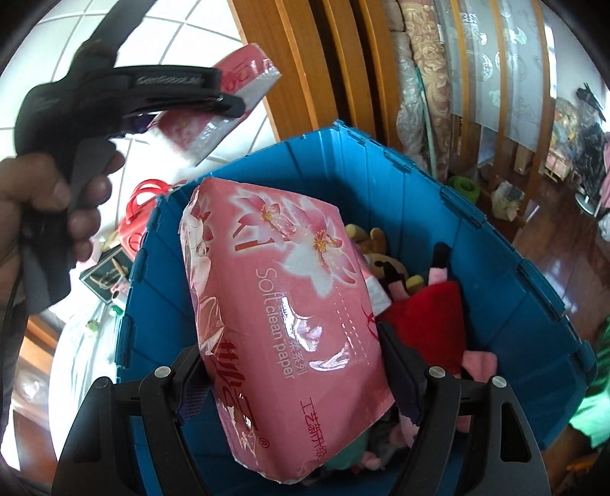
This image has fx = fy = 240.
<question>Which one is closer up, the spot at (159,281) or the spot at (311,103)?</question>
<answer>spot at (159,281)</answer>
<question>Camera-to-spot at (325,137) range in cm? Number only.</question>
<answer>43.6</answer>
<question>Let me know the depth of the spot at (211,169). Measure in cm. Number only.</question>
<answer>74.4</answer>
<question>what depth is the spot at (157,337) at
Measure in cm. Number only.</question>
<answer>23.8</answer>
